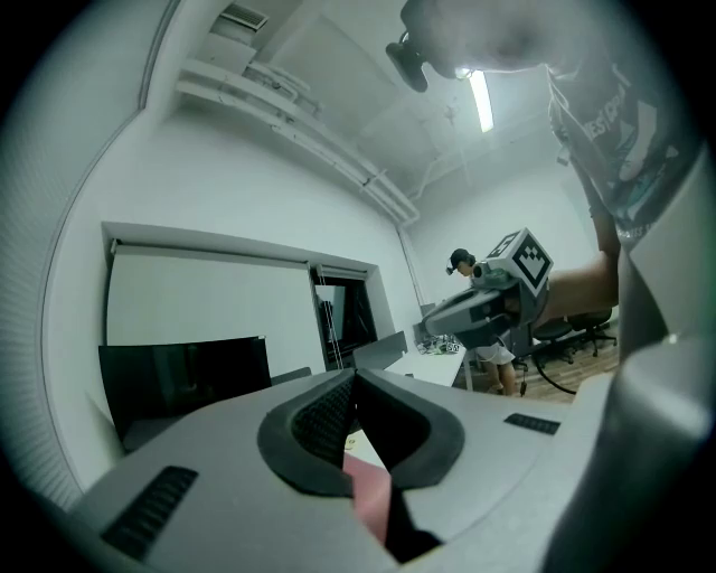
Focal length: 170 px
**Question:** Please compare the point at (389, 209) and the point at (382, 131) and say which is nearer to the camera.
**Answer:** The point at (382, 131).

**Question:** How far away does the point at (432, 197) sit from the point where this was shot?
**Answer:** 2.79 m.

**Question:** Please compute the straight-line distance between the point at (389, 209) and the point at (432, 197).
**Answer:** 0.97 m.

